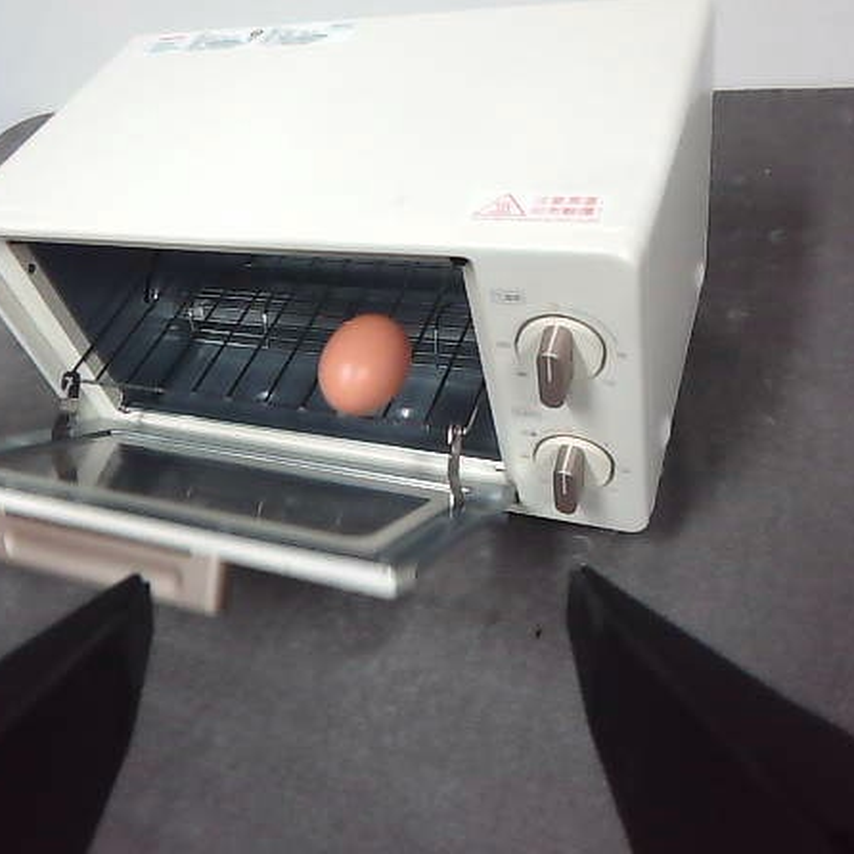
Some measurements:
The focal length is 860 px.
Input: By how much should the gripper move forward to bring its tips level with the reddish-brown egg at (x=362, y=362)? Answer in a sentence.
Output: Looking down the gripper's axis, the fingertips are behind the reddish-brown egg at (x=362, y=362) by 29.1 centimeters.
Input: Determine whether the gripper is lined up with the cream toaster oven at (x=401, y=127) to a tolerance of 2 centimeters. True or false?
Output: False.
Input: Would a 20 centimeters advance of the TCP along its approach vector fall short of the cream toaster oven at (x=401, y=127)? True or false?
Output: True.
